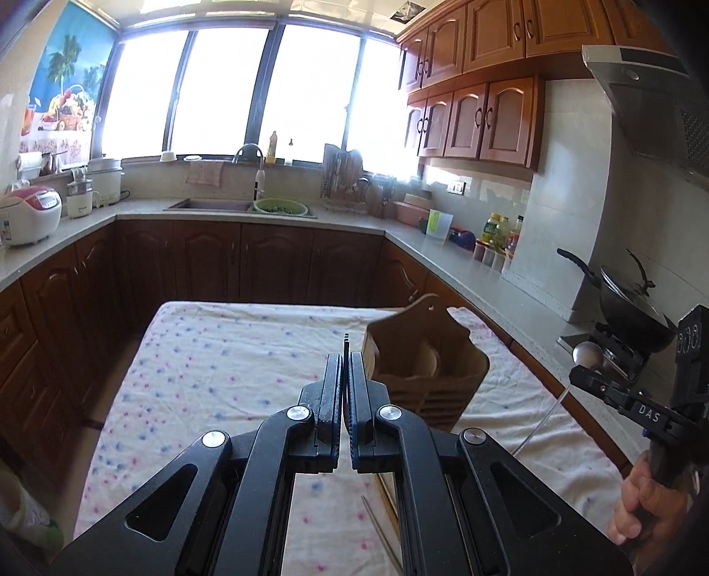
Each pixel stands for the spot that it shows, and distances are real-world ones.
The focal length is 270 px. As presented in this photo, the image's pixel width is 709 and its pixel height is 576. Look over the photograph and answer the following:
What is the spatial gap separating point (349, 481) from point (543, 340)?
56.5cm

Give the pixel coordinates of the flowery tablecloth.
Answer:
(221, 367)

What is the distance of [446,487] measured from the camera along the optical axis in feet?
0.146

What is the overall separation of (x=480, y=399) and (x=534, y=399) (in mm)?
139

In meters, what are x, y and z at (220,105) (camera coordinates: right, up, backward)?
(-0.851, 1.313, -1.473)

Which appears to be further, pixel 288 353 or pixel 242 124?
pixel 242 124

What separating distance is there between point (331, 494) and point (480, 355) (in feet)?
0.781

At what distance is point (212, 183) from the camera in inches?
59.87

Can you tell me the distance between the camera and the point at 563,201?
26.54 inches

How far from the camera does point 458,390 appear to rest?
28.9 centimetres

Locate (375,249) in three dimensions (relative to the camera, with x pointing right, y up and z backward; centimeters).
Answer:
(18.0, 21.5, -140.5)

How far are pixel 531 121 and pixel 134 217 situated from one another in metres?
1.789

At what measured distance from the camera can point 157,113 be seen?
1.335 metres

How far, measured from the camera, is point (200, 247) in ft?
3.894

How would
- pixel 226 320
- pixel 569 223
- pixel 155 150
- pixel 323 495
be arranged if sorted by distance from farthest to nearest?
pixel 155 150, pixel 569 223, pixel 226 320, pixel 323 495

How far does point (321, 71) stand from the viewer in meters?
1.519

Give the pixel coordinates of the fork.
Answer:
(346, 340)

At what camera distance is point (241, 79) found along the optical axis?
141.5 centimetres

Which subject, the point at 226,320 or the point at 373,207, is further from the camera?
the point at 373,207
